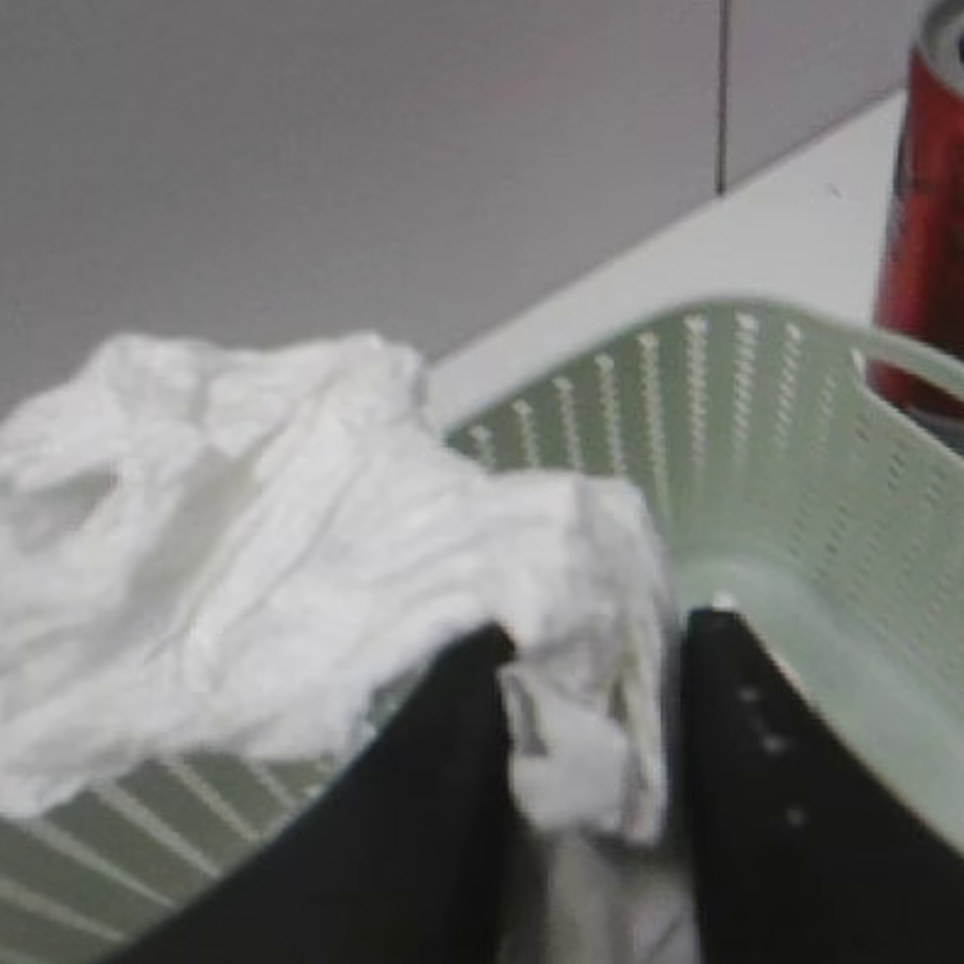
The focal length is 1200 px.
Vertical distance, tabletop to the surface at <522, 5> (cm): 12.7
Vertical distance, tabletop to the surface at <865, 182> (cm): 0.0
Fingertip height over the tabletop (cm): 21.4
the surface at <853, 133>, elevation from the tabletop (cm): 0.0
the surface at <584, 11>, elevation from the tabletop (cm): 11.4
